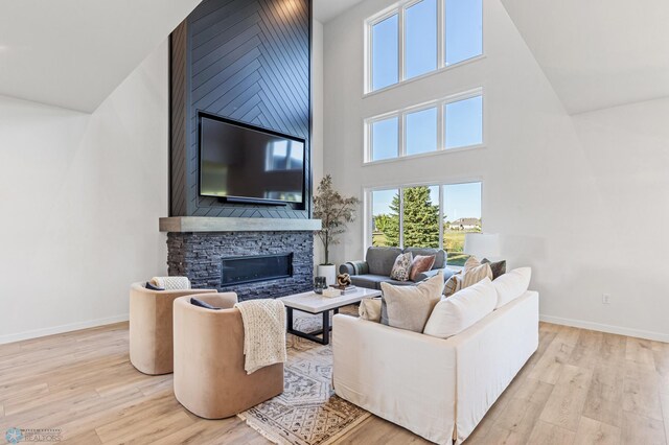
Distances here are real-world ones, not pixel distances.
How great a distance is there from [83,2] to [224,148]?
283 cm

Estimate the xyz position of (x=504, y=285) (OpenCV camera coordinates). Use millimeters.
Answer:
(1358, 506, 2703)

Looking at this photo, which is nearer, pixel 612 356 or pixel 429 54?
pixel 612 356

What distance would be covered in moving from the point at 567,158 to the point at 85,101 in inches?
230

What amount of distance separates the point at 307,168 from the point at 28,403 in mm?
4782

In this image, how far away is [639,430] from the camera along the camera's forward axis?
2.09 meters

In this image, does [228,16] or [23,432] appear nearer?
[23,432]

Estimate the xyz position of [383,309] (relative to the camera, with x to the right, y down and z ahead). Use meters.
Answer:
(0.32, 0.57, 2.22)

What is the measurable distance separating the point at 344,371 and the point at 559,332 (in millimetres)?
3107

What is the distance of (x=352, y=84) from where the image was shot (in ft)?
22.7

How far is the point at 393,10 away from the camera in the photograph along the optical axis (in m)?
6.43

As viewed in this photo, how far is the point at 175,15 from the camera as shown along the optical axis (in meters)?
2.46

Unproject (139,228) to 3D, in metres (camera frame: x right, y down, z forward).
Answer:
(-2.67, 0.08, 4.62)

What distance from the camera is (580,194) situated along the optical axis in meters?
4.23

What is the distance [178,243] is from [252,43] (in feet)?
11.0

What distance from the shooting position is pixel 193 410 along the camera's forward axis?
7.31 feet

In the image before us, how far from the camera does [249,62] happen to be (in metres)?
5.36

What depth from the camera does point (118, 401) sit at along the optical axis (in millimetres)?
2422

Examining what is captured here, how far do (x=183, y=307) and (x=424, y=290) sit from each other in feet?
5.34

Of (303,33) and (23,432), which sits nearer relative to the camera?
(23,432)

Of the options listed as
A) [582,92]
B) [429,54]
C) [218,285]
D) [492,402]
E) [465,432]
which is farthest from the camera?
[429,54]

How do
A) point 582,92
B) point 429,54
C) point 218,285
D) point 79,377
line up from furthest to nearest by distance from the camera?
point 429,54 → point 218,285 → point 582,92 → point 79,377

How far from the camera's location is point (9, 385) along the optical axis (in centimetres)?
267
